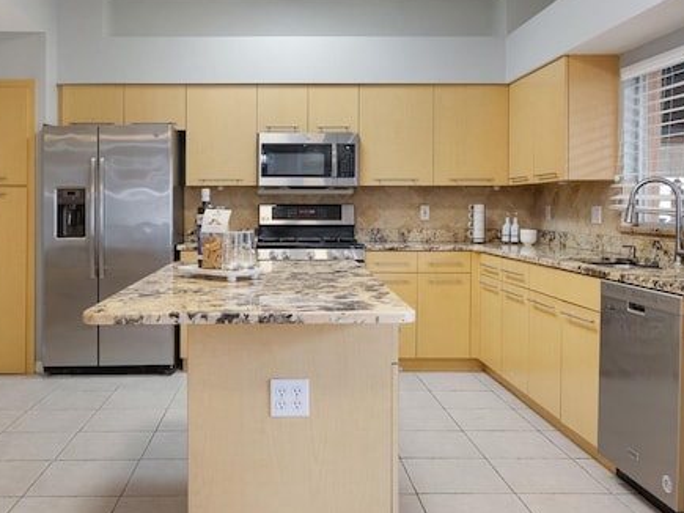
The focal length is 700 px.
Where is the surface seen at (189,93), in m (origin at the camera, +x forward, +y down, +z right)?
(5.04, -1.18, -1.11)

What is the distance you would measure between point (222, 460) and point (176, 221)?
3181 millimetres

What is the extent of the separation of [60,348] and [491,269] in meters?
2.92

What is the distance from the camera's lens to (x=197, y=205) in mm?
5351

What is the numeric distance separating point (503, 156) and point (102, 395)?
3256mm

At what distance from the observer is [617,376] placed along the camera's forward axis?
2916 millimetres

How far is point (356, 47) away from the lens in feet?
16.7

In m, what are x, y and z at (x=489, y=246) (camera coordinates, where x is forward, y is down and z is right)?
(4.98, -0.07, 1.02)

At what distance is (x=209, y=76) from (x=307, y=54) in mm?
717

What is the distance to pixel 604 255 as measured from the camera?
428cm

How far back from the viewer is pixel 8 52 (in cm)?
463

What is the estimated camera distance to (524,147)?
16.2 feet

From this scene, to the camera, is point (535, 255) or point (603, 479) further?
point (535, 255)

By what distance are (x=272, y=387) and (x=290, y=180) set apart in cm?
329

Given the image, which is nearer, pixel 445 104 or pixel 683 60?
pixel 683 60

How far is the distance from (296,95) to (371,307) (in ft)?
11.9

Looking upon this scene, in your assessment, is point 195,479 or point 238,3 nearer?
point 195,479

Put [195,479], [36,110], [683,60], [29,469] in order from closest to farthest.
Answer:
[195,479], [29,469], [683,60], [36,110]

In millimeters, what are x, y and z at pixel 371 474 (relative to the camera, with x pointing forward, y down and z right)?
(1953, 606, 82)

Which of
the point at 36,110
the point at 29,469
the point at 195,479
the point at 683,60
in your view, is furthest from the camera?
the point at 36,110

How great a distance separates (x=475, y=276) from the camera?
495 cm

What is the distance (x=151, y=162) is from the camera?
464 centimetres

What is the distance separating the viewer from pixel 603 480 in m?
2.98
